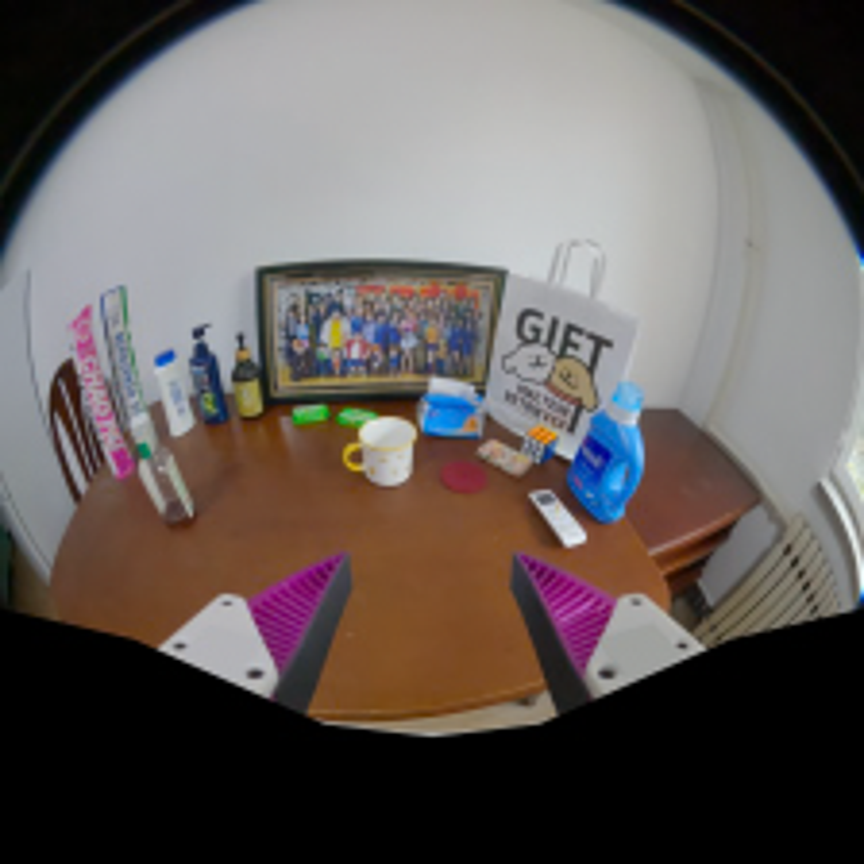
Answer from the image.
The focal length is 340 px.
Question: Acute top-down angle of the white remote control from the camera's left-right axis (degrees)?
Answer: 71

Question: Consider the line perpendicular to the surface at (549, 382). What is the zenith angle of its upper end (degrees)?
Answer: 88

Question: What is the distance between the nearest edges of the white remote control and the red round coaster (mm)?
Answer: 81

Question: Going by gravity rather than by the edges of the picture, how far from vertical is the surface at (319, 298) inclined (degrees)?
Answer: 12

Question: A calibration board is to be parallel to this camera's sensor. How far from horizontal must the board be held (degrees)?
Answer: 56

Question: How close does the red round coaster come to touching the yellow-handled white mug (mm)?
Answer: 58

